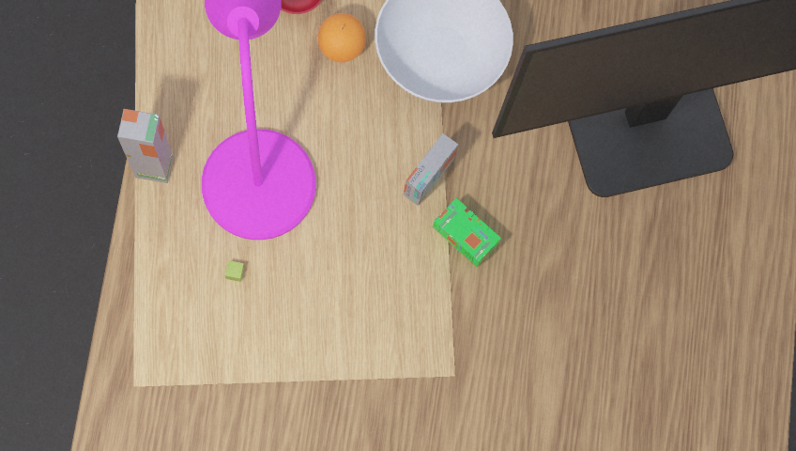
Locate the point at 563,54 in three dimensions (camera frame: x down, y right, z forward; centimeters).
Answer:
(-19.5, 18.9, 162.0)

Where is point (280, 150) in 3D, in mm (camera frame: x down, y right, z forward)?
(-105, -165, 1993)

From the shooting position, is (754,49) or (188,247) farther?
(188,247)

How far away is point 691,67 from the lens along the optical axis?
5.892 ft

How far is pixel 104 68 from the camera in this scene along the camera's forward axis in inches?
106.87

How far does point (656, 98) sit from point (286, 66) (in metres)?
0.531

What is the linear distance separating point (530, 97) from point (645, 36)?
177 millimetres

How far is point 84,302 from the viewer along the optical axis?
2.599m

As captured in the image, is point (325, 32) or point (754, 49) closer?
point (754, 49)

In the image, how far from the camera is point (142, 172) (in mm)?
1956

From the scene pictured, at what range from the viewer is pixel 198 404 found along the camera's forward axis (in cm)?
191.8

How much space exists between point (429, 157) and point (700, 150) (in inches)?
15.86

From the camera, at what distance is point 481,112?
6.711 ft

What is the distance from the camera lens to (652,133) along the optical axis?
2.041 metres

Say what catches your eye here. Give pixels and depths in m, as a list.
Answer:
- monitor (651, 85): 1.828 m

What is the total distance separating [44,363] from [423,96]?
978 mm

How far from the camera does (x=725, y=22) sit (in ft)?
5.435
